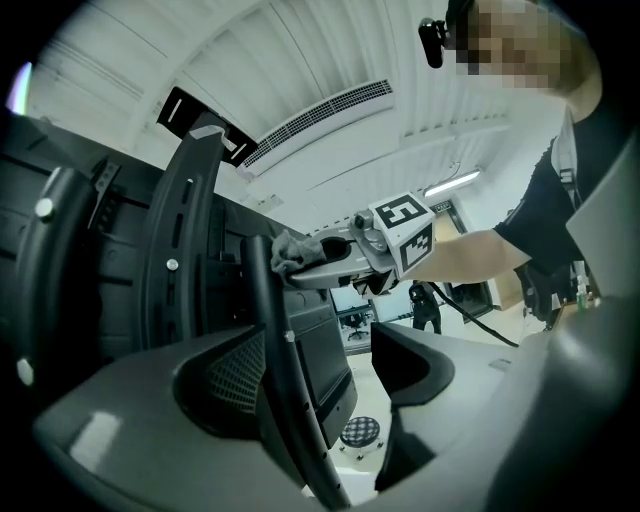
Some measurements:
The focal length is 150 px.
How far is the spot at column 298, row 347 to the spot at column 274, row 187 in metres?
1.59 meters.

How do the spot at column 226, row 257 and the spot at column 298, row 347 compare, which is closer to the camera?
The spot at column 226, row 257.

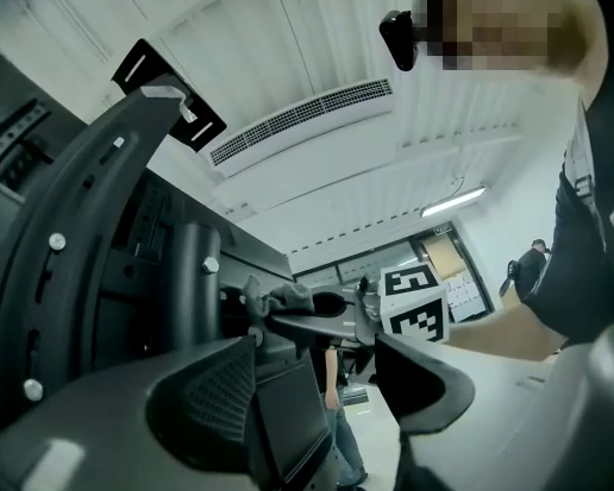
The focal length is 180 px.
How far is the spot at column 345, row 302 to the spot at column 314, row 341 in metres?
0.06 meters.

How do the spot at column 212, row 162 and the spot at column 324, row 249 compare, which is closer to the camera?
The spot at column 212, row 162.

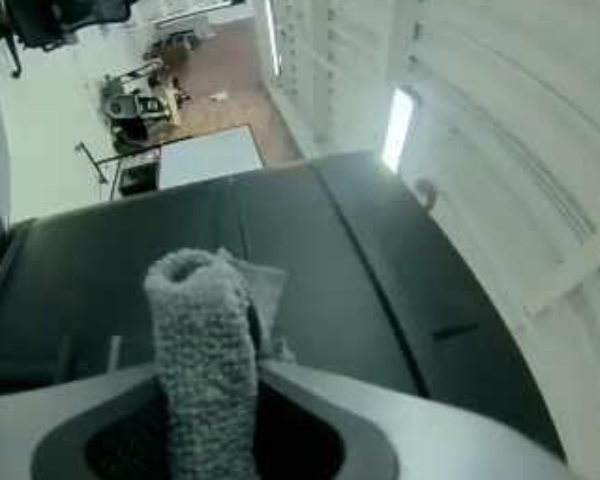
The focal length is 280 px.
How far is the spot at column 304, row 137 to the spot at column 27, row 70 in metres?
3.49 meters.

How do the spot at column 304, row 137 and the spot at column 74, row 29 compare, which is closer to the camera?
The spot at column 74, row 29.

